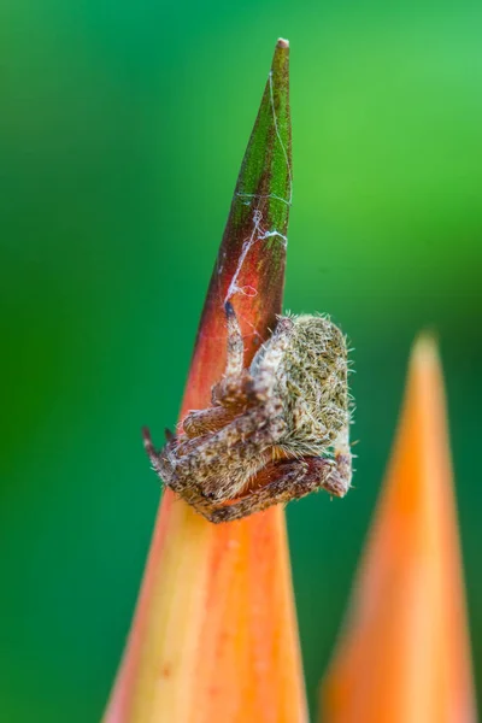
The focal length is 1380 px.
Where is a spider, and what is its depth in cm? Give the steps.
Pixel: (266, 425)
Edge pixels: (192, 505), (344, 336)
Apparent span = sqrt((344 - 192)^2 + (505 - 336)^2) = 227 px
Physical span ≈ 1.1 cm
Depth = focal length * physical span / apparent span = 1380 * 1.1 / 227 = 6.7 cm
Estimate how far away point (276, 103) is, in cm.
5.4
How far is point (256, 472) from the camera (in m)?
0.07
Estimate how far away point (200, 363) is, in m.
0.06
